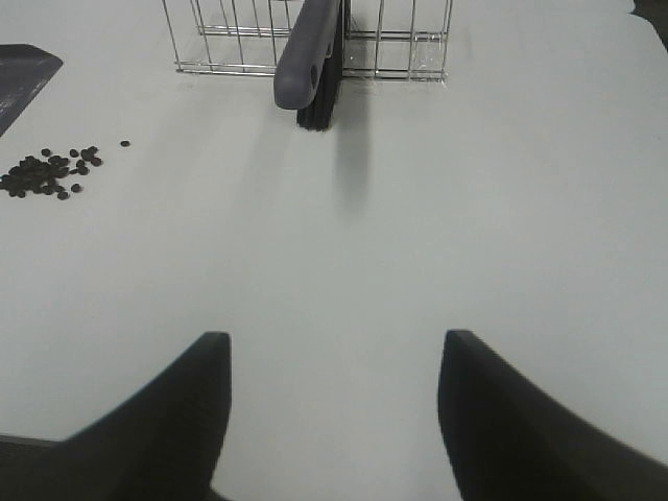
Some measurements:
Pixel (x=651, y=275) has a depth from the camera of 40.6 cm.
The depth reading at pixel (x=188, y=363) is 9.8 cm.
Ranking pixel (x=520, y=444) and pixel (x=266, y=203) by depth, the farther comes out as pixel (x=266, y=203).
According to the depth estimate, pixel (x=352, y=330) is 37.8 cm from the camera.
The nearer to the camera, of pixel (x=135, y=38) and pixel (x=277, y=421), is pixel (x=277, y=421).
